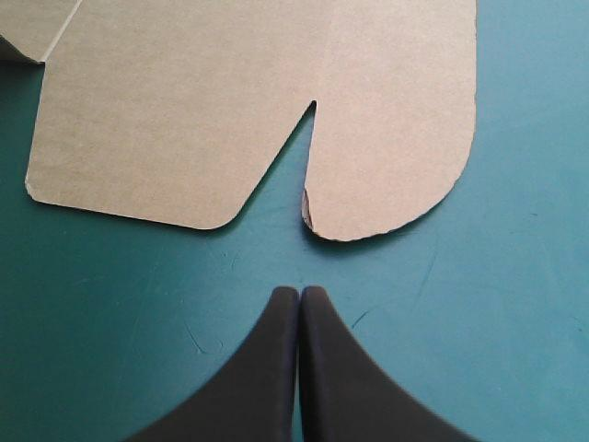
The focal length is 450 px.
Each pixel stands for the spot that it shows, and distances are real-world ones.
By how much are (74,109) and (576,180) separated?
0.289m

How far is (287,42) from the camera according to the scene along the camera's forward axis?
297 mm

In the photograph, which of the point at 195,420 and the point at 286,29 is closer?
the point at 195,420

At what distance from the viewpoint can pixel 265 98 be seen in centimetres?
27.8

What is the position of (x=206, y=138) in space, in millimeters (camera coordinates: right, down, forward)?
(-51, -36, 268)

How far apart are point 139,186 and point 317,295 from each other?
0.553ft

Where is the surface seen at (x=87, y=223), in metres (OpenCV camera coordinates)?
(-0.109, 0.013, 0.243)

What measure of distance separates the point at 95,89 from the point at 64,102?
1.9 cm

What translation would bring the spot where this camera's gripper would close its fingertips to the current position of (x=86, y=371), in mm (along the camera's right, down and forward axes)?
(-97, 47, 89)

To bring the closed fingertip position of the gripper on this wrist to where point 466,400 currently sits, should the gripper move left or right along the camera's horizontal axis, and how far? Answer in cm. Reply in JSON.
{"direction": "right", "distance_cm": 7.6}

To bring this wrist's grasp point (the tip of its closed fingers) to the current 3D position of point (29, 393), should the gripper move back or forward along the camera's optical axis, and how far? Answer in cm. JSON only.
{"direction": "forward", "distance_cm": 8.5}

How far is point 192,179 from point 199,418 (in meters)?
0.198

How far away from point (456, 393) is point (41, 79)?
291 millimetres

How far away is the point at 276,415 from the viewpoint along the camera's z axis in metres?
0.065

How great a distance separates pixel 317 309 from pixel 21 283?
19.1cm

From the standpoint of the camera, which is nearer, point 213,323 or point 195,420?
point 195,420

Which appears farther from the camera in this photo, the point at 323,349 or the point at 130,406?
the point at 130,406

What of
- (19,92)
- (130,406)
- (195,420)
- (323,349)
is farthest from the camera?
(19,92)

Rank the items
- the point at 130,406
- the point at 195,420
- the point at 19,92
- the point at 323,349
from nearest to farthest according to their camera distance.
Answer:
the point at 195,420, the point at 323,349, the point at 130,406, the point at 19,92

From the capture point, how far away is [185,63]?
29.2 centimetres

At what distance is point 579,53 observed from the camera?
11.27 inches

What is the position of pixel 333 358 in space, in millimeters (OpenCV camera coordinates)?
(7, 29, 84)

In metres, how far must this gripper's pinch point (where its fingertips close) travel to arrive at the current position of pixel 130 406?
0.126

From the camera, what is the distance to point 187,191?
9.83 inches

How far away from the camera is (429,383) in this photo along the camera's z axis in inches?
8.22

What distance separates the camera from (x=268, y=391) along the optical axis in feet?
0.236

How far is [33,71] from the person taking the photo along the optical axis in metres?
0.288
